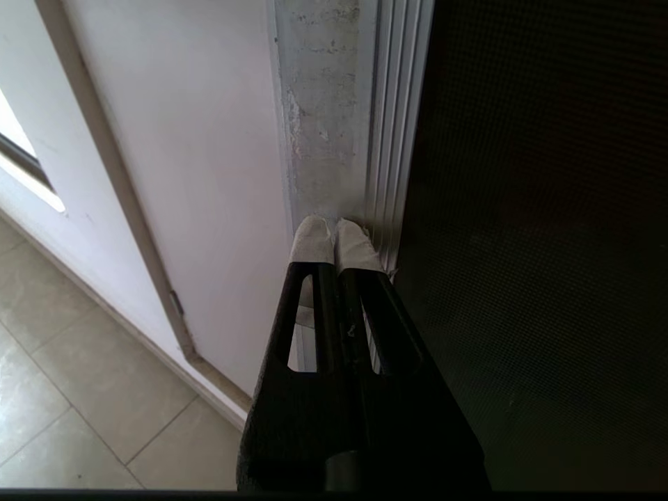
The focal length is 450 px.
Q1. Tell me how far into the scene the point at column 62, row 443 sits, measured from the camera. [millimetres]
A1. 1320 millimetres

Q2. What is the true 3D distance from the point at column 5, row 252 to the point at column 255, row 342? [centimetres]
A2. 162.9 centimetres

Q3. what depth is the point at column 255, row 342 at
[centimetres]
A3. 93.7 centimetres

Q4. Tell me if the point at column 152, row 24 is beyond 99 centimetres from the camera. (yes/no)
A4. No

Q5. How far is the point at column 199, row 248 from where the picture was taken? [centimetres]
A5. 83.5 centimetres

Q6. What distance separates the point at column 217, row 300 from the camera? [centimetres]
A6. 93.7 centimetres

